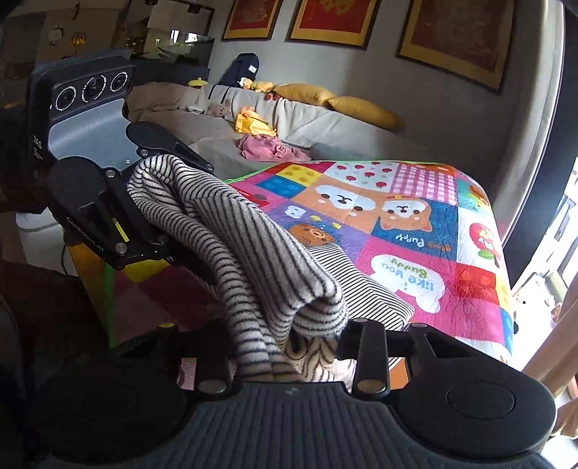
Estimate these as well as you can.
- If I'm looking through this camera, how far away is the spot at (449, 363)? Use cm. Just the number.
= 6.0
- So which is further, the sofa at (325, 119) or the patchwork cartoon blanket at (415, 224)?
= sofa
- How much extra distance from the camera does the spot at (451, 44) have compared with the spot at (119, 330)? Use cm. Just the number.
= 84.4
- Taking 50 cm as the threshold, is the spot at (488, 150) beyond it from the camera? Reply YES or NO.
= YES
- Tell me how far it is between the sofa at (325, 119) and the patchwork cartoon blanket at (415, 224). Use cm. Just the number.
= 116.5
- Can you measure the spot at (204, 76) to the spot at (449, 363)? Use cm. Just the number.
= 305.2
